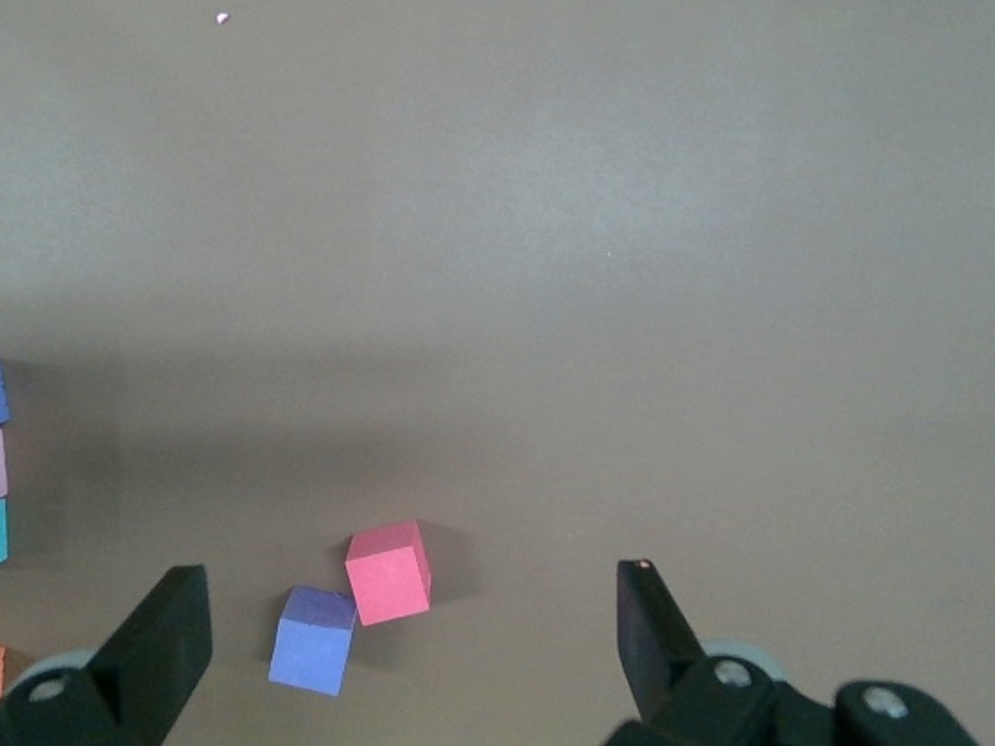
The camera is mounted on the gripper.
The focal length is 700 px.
Q1. Pushing the violet-blue cube @ (316, 628) leftward: does that bring it nearer the image centre?
A1. No

Q2. After a quarter turn to the right, which edge would the violet-blue cube @ (316, 628) be closer to, the top or bottom?
A2. Top

